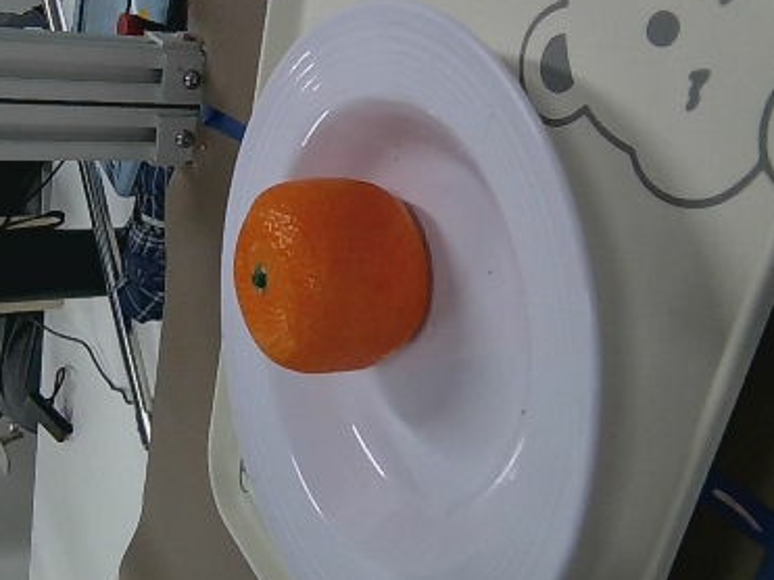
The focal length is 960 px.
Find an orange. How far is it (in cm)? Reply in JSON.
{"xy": [332, 266], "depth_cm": 31.9}
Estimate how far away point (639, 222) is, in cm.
25.9
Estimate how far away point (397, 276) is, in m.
0.328
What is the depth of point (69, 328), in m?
1.231
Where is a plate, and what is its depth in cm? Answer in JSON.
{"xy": [420, 480], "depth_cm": 35.7}
